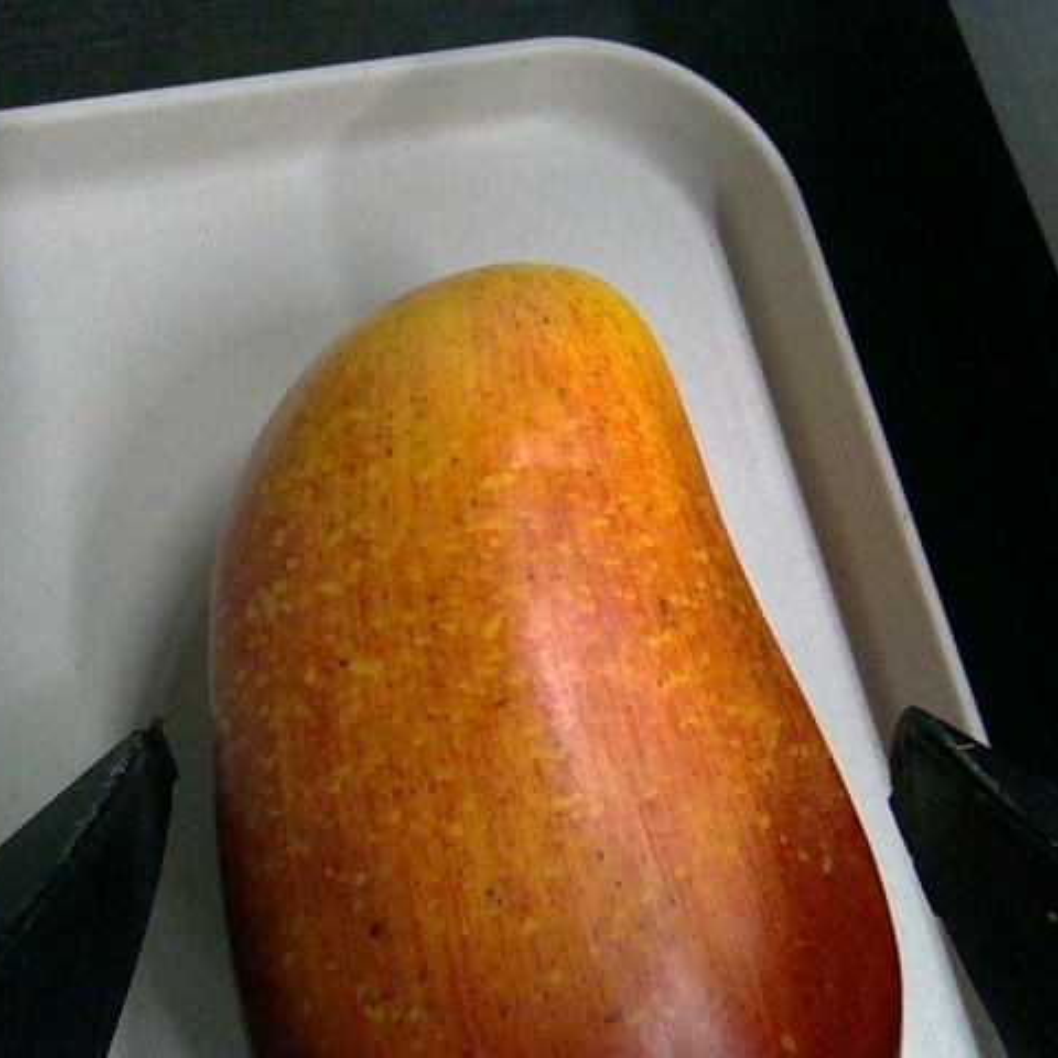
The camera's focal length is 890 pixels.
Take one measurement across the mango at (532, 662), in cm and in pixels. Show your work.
True size ~ 5.4 cm
Edge pixels: (214, 662), (785, 662)
Size in pixels = 785 - 214 = 571 px
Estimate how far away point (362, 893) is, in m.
0.069
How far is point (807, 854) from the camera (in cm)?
7.5
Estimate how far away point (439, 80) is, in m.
0.138
